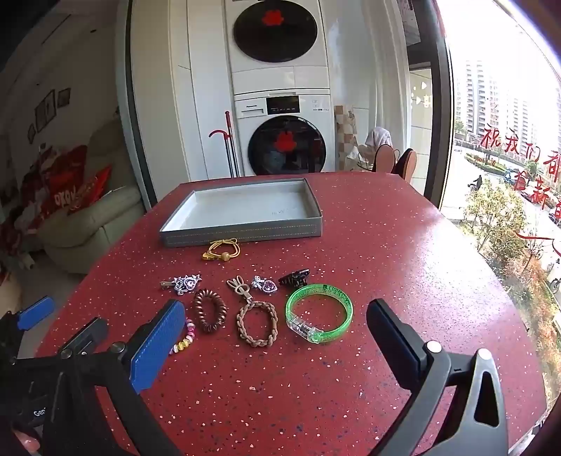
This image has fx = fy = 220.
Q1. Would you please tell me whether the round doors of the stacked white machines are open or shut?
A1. They are both shut.

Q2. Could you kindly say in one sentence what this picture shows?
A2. It shows a robot gripper's view of a red table with hair accessories and a tray on it, in a home with white appliances and a large window.

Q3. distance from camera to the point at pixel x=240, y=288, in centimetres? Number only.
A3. 27.2

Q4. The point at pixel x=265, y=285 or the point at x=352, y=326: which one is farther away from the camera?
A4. point at pixel x=265, y=285

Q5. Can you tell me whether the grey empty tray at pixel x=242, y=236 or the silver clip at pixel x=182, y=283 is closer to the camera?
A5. silver clip

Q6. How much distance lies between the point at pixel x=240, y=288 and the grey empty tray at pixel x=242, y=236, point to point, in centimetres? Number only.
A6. 11.1

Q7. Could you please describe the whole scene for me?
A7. A speckled red table holds a shallow grey tray and a scattering of small accessories, including hair ties, bands and shiny clips, with black and blue gripper parts at the lower edges. Behind it are two stacked white front-loading machines with dark round doors, and a beige sofa with red cushions sits to the left. On the right, a large window with red characters on the glass looks out on greenery and tall buildings.

